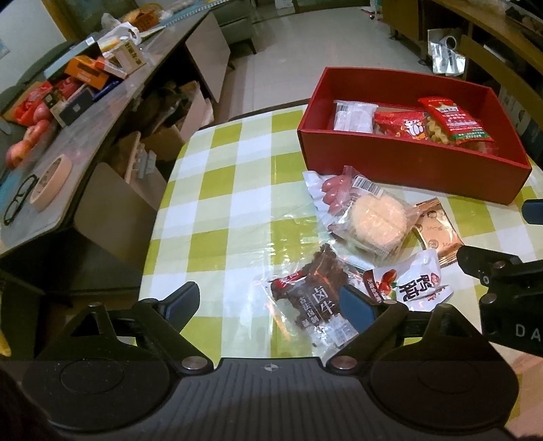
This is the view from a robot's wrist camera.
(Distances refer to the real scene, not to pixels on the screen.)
Going straight from the point at [373, 188] to the point at [277, 289] covers 13.3cm.
distance from the point at [129, 144] to the point at [475, 226] is roughly 62.6cm
In camera coordinates, the point at [373, 188] has a depth of 23.1cm.
As far as I can tell, the point at [187, 161] is 41.6cm from the camera.
The point at [187, 208] and the point at [162, 294] sit about 12.9cm from each other.
